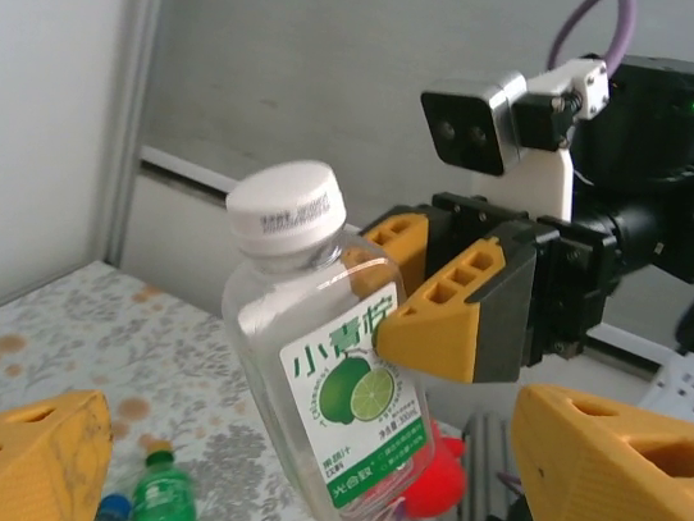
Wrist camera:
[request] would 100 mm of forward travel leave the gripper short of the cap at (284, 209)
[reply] no
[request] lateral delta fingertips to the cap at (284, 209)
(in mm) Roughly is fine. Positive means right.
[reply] -8
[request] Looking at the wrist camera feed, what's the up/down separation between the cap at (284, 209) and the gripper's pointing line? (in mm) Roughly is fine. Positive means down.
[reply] -8
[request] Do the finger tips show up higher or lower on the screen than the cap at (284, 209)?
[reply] lower
